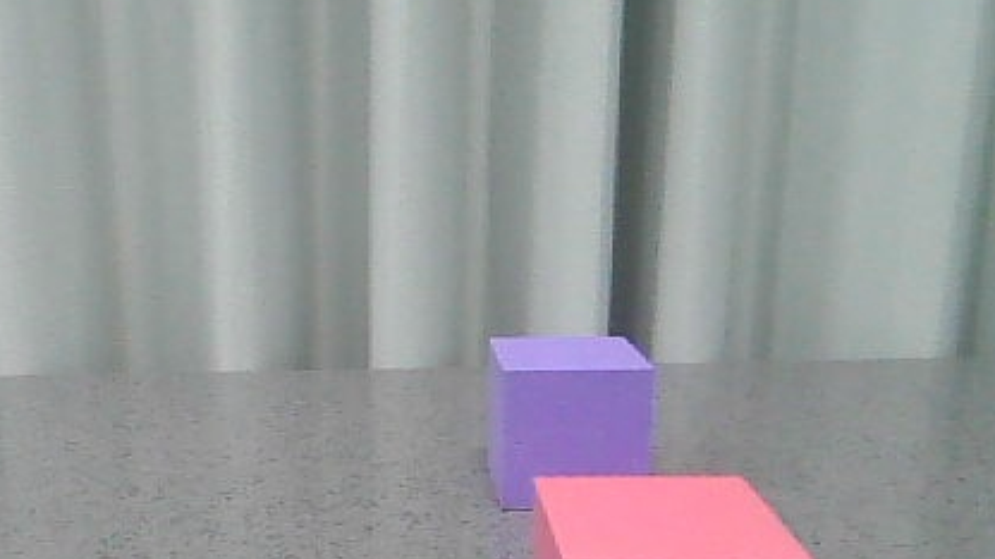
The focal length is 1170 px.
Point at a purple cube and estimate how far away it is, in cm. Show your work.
Location: (570, 397)
Opposite edges: (491, 422), (651, 422)
Span in the image = 651 - 491 = 160 px
True span ≈ 6.4 cm
Depth = focal length * true span / span in the image = 1170 * 6.4 / 160 = 46.8 cm
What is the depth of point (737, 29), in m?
0.682
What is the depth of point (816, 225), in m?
0.729
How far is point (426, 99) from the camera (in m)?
0.687
